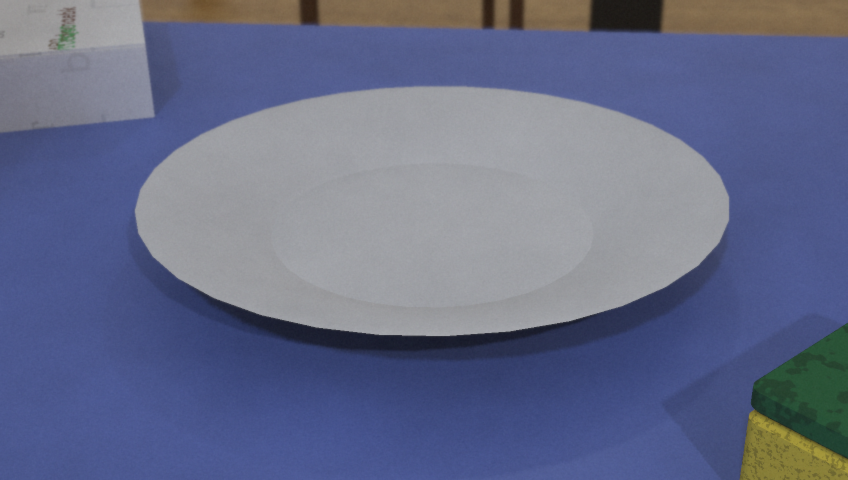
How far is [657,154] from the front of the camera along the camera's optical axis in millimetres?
339

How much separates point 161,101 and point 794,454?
11.60 inches

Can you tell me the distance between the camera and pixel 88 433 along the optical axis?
9.60 inches

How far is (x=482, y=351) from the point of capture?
271 millimetres

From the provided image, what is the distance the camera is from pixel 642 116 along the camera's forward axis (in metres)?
0.410

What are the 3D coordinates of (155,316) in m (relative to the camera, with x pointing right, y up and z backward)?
(-0.068, -0.020, -0.288)

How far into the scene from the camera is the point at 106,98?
0.408 metres

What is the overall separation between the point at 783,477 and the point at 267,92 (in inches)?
11.03

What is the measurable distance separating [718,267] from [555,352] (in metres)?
0.064

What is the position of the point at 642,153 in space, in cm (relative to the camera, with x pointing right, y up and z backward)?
(6.6, 2.6, -34.2)

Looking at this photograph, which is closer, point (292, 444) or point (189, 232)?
point (292, 444)

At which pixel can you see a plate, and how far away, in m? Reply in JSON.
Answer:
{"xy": [432, 211], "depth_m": 0.331}

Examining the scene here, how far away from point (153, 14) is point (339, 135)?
10.549 feet

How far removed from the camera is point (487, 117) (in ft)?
1.229

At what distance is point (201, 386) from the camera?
25.9 centimetres

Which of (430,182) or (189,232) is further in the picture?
(430,182)

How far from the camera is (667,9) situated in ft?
11.134
